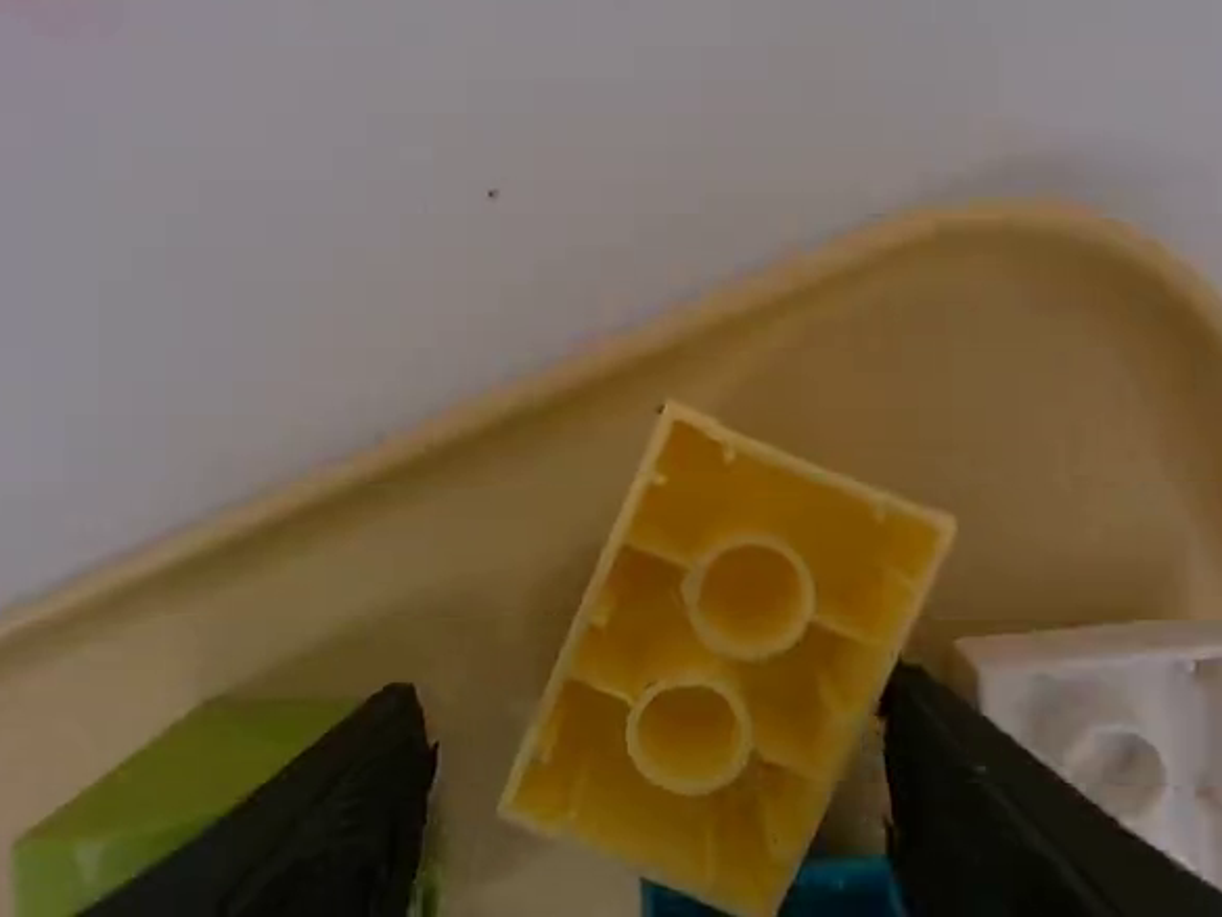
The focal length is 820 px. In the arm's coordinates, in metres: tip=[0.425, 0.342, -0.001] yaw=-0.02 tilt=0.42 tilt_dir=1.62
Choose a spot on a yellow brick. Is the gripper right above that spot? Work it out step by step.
Yellow brick: at (731, 654)
Spot straight below the gripper: (656, 719)
Offset right in the picture ~ 0.008 m
Offset up in the picture ~ 0.013 m
Picture right, in the arm's axes = (cos(yaw), sin(yaw)) = (cos(-0.02), sin(-0.02)) = (1.000, -0.020)
Picture up, in the arm's axes = (-sin(yaw), cos(yaw)) = (0.020, 1.000)
Move = offset right * picture right + offset up * picture up = 0.008 * (1.000, -0.020) + 0.013 * (0.020, 1.000) = (0.008, 0.013) m
New position = tip + move = (0.425, 0.342) + (0.008, 0.013) = (0.433, 0.355) m
Length of the move = sqrt(0.008**2 + 0.013**2) = 0.015 m
Lined up (within 0.02 m)? 0.015 < 0.02, so yes
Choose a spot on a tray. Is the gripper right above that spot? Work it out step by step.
Tray: at (1011, 227)
Spot straight below the gripper: (656, 719)
Offset right in the picture ~ 0.045 m
Offset up in the picture ~ 0.058 m
Picture right, in the arm's axes = (cos(yaw), sin(yaw)) = (cos(-0.02), sin(-0.02)) = (1.000, -0.020)
Picture up, in the arm's axes = (-sin(yaw), cos(yaw)) = (0.020, 1.000)
Move = offset right * picture right + offset up * picture up = 0.045 * (1.000, -0.020) + 0.058 * (0.020, 1.000) = (0.046, 0.057) m
New position = tip + move = (0.425, 0.342) + (0.046, 0.057) = (0.471, 0.399) m
Length of the move = sqrt(0.046**2 + 0.057**2) = 0.073 m
Lined up (within 0.02 m)? 0.073 >= 0.02, so no
